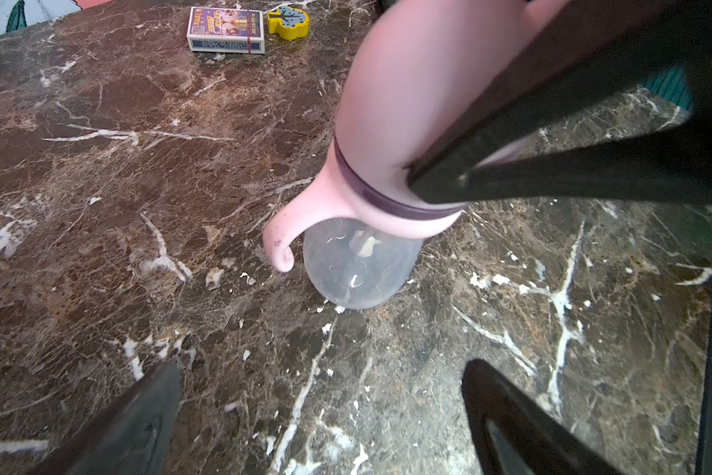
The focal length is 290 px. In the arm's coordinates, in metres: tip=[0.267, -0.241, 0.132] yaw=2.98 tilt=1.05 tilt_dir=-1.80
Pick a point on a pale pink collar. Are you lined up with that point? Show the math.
Pale pink collar: pixel (402, 221)
Where the gripper would land, going straight down: (295, 391)
Offset right in the image ≈ 0.031 m
Offset up in the image ≈ 0.046 m
Image right, in the arm's axes = (cos(yaw), sin(yaw)) = (cos(2.98), sin(2.98)) = (-0.987, 0.161)
Image up, in the arm's axes = (-sin(yaw), cos(yaw)) = (-0.161, -0.987)
Move = offset right × image right + offset up × image up = 0.031 × (-0.987, 0.161) + 0.046 × (-0.161, -0.987) = (-0.038, -0.040) m
New position = tip + move = (0.267, -0.241) + (-0.038, -0.040) = (0.229, -0.281) m
Length of the move = √((-0.038)² + (-0.040)²) = 0.055 m
Lined up (within 0.02 m)? 0.055 ≥ 0.02, so no
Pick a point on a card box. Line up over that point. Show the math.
Card box: pixel (225, 29)
Where the gripper would land, going straight down: (295, 391)
Offset right in the image ≈ -0.098 m
Offset up in the image ≈ 0.347 m
Image right, in the arm's axes = (cos(yaw), sin(yaw)) = (cos(2.98), sin(2.98)) = (-0.987, 0.161)
Image up, in the arm's axes = (-sin(yaw), cos(yaw)) = (-0.161, -0.987)
Move = offset right × image right + offset up × image up = -0.098 × (-0.987, 0.161) + 0.347 × (-0.161, -0.987) = (0.041, -0.358) m
New position = tip + move = (0.267, -0.241) + (0.041, -0.358) = (0.308, -0.599) m
Length of the move = √(0.041² + (-0.358)²) = 0.360 m
Lined up before moving (within 0.02 m)? 0.360 ≥ 0.02, so no
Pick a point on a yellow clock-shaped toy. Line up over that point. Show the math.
Yellow clock-shaped toy: pixel (288, 23)
Where the gripper would land, going straight down: (295, 391)
Offset right in the image ≈ -0.025 m
Offset up in the image ≈ 0.383 m
Image right, in the arm's axes = (cos(yaw), sin(yaw)) = (cos(2.98), sin(2.98)) = (-0.987, 0.161)
Image up, in the arm's axes = (-sin(yaw), cos(yaw)) = (-0.161, -0.987)
Move = offset right × image right + offset up × image up = -0.025 × (-0.987, 0.161) + 0.383 × (-0.161, -0.987) = (-0.037, -0.382) m
New position = tip + move = (0.267, -0.241) + (-0.037, -0.382) = (0.230, -0.623) m
Length of the move = √((-0.037)² + (-0.382)²) = 0.384 m
Lined up before moving (within 0.02 m)? 0.384 ≥ 0.02, so no
